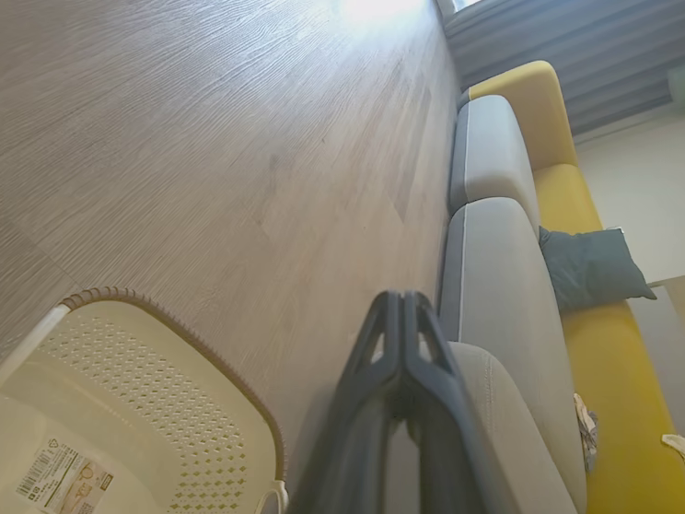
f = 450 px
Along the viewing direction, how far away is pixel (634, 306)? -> About 1868 mm.
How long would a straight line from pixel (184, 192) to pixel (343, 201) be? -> Approximately 500 mm.
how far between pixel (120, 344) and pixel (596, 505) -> roughly 1370 mm
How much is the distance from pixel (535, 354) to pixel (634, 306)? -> Just about 1097 mm.
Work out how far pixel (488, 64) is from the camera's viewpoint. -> It's 3267 mm away.
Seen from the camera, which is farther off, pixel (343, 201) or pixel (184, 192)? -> Pixel (343, 201) is farther.
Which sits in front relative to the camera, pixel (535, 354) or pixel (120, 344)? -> Pixel (120, 344) is closest.
